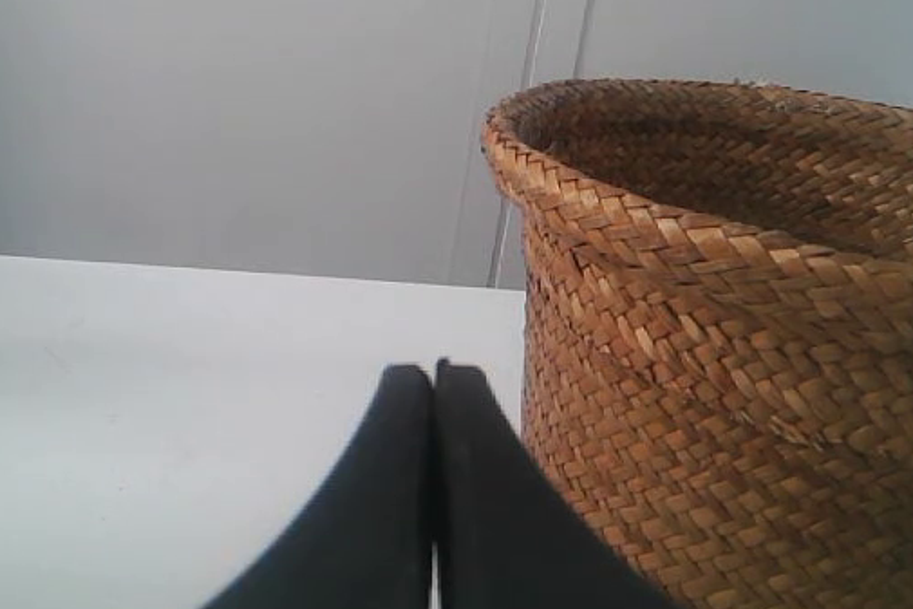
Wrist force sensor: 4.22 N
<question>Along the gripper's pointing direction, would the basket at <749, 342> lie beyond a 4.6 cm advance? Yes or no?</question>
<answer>Yes</answer>
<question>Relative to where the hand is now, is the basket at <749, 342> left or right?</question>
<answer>Right</answer>
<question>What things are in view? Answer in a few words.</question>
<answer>Woven basket, dark gripper fingers, white surface, grey wall</answer>
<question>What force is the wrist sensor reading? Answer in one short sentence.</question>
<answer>The wrist force sensor reads 4.22 N.</answer>
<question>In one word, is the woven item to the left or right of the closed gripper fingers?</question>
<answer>Right</answer>
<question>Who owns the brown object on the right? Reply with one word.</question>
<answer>Unknown</answer>
